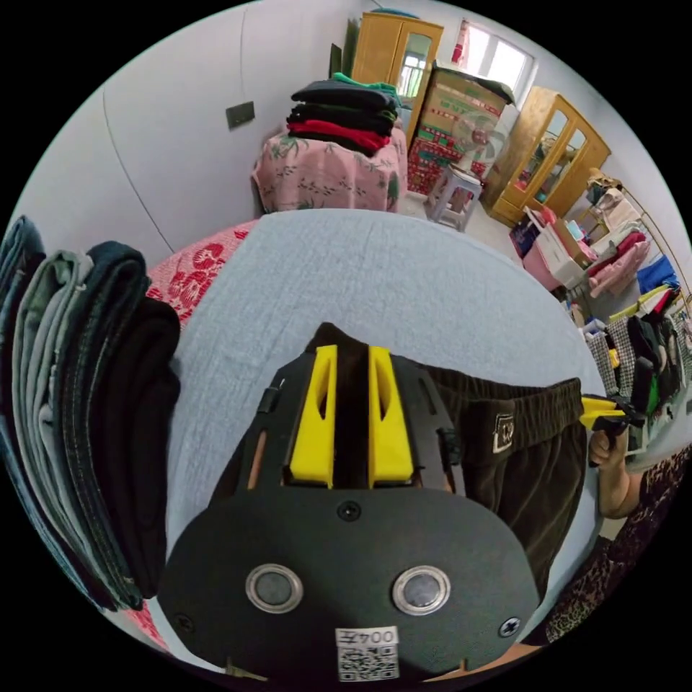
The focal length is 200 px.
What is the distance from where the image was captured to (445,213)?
151.7cm

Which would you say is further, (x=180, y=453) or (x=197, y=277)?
(x=197, y=277)

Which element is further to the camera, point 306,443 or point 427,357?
point 427,357

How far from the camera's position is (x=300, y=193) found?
677mm

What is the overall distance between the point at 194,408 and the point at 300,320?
143 mm

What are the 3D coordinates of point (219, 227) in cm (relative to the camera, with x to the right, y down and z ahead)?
(-50.0, -47.9, 60.0)

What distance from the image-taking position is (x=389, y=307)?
0.221 metres

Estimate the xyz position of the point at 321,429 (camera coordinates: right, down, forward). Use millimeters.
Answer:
(-11, 29, 74)

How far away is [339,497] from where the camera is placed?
0.161 ft

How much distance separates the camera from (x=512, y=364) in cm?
21.0

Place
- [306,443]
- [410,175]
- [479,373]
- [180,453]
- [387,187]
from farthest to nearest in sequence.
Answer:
[410,175] > [387,187] > [479,373] > [180,453] > [306,443]

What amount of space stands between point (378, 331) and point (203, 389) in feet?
0.621

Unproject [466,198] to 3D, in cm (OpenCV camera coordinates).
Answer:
(107.2, -141.2, 136.7)

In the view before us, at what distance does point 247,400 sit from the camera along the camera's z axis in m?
0.176

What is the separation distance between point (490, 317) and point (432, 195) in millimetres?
2090

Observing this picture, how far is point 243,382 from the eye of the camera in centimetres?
18.1

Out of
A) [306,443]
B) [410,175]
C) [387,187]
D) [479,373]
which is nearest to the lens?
[306,443]

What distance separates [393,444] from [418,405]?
22 millimetres

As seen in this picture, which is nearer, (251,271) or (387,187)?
(251,271)

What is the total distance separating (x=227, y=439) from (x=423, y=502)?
0.599ft

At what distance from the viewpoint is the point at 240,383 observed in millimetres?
180

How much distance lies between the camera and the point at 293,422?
76 mm

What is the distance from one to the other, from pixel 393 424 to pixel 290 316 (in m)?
0.168
